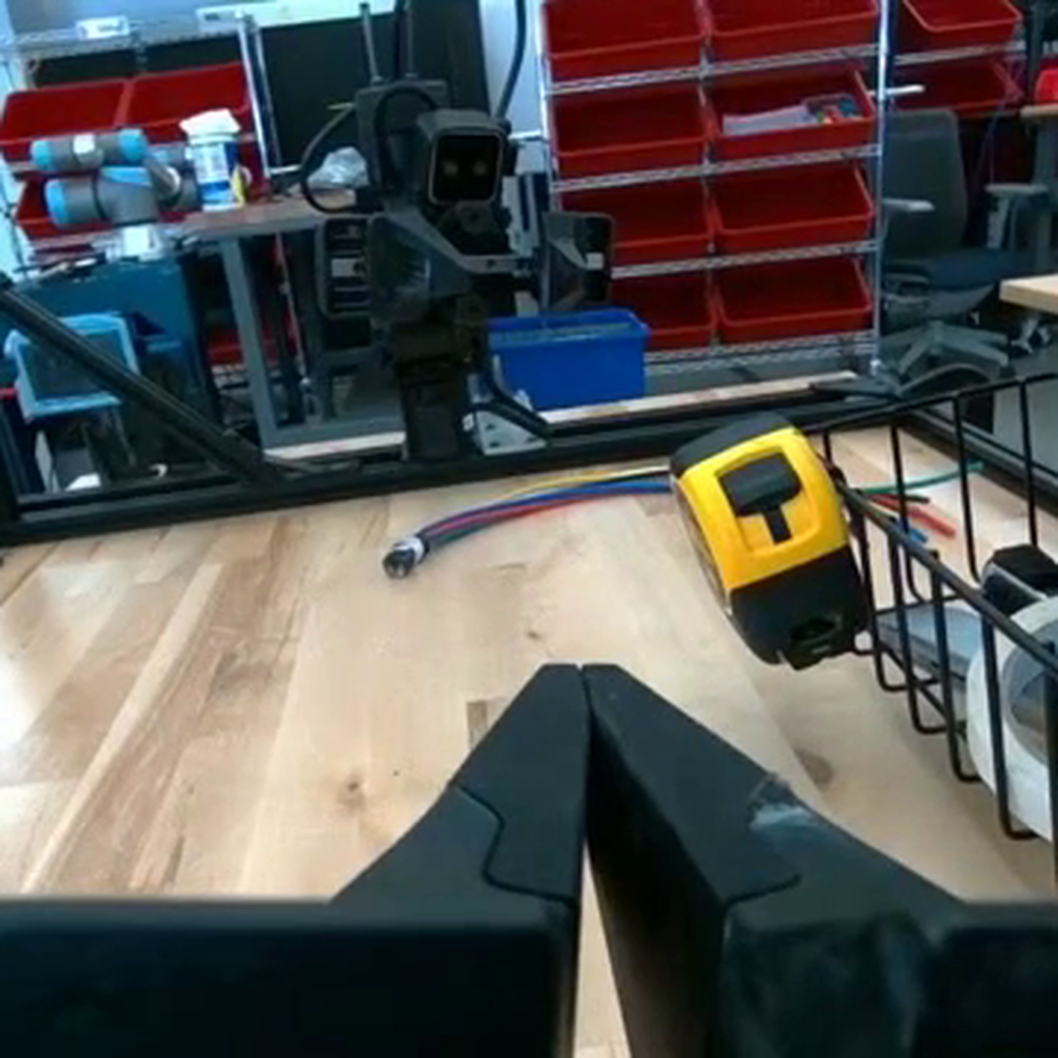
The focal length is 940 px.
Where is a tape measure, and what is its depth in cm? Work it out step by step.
Location: (759, 501)
Edges: (728, 427), (821, 658)
Size in the image = √((821 − 728)² + (658 − 427)²) = 249 px
Actual size ≈ 9.2 cm
Distance from the camera = focal length × actual size / size in the image = 940 × 9.2 / 249 = 34.7 cm
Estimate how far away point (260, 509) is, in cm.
74.1
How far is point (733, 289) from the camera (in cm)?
309.7
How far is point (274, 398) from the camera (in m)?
2.475
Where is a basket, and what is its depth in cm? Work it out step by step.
Location: (786, 207)
Edges: (713, 216), (871, 199)
Size in the image = √((871 − 713)² + (216 − 199)²) = 159 px
Actual size ≈ 51.5 cm
Distance from the camera = focal length × actual size / size in the image = 940 × 51.5 / 159 = 304.5 cm
